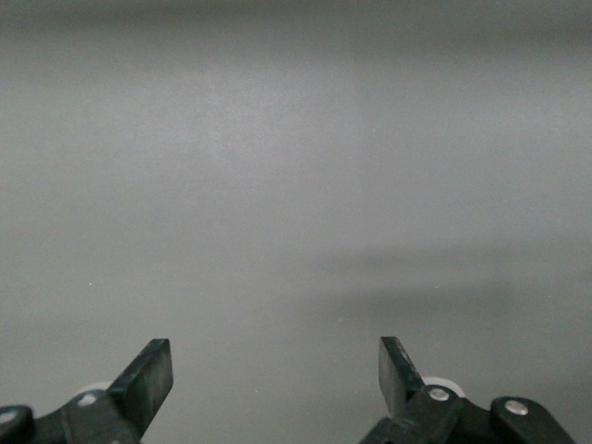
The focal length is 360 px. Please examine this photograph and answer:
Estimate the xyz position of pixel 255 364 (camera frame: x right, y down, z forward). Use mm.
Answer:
(-69, 224, 576)

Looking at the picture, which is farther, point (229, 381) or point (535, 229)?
point (229, 381)

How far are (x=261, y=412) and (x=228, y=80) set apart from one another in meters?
0.52

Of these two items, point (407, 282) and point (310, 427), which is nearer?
point (407, 282)

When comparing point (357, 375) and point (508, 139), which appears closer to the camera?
point (508, 139)

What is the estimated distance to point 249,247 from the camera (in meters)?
0.55

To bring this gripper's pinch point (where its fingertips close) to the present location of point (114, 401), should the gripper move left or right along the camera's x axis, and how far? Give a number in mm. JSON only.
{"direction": "left", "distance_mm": 47}

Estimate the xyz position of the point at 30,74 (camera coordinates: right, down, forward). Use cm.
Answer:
(-39.1, -22.1, 51.9)

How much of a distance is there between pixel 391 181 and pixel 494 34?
9.67 inches

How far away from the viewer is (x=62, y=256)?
557 millimetres

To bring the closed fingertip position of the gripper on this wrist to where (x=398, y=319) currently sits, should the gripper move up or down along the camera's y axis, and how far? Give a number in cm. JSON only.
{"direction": "down", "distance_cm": 8.4}

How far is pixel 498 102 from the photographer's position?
0.51 metres

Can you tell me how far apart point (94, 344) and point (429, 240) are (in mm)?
557

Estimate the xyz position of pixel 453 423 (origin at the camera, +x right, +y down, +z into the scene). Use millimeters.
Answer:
(41, 52, 95)

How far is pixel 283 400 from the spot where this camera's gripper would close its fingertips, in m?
0.47

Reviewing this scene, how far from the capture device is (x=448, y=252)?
542 mm

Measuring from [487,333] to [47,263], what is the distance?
0.70 meters

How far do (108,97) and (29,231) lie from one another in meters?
0.24

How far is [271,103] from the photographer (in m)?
0.52

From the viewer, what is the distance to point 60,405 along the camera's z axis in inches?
23.38

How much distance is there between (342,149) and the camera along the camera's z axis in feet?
1.72

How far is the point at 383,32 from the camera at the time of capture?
500mm

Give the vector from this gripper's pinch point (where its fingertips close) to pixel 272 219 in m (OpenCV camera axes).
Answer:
(-0.030, -0.072, 0.377)

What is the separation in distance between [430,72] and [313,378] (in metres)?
0.50

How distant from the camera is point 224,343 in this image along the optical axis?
572 mm
